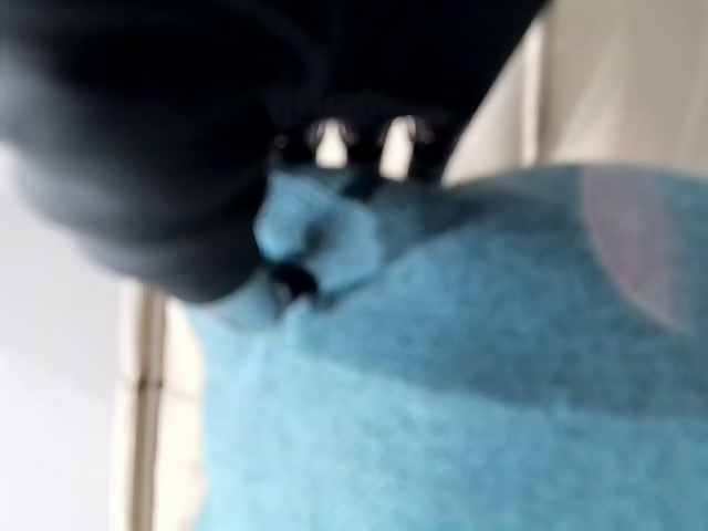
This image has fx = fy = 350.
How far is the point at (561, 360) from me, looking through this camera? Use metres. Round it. 0.09 meters
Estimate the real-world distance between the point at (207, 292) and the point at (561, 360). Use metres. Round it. 0.09 meters
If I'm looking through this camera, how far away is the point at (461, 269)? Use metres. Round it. 0.09 meters
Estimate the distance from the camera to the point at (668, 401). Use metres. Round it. 0.08 meters
